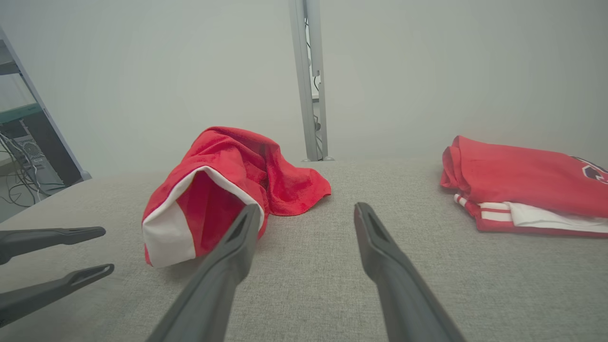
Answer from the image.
1. quick q: the garment at (223, 181) under 3in from the cam?
nope
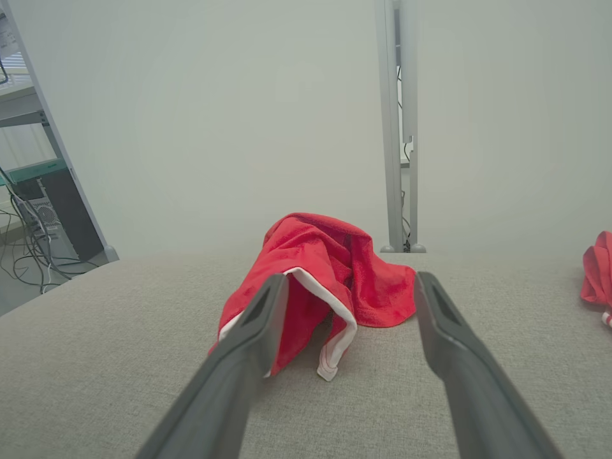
2. quick q: the computer tower at (62, 217) under 30in from the cam?
nope
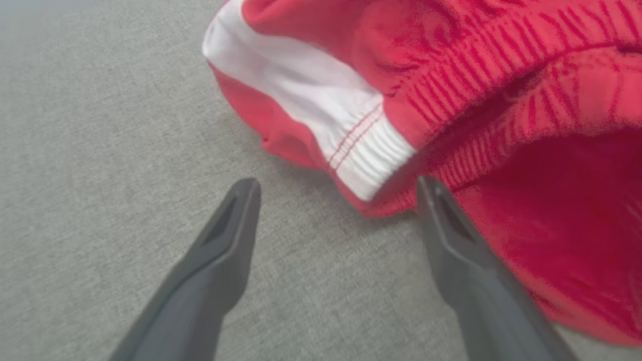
3. quick q: the garment at (553, 57) under 1.3in from the cam?
nope
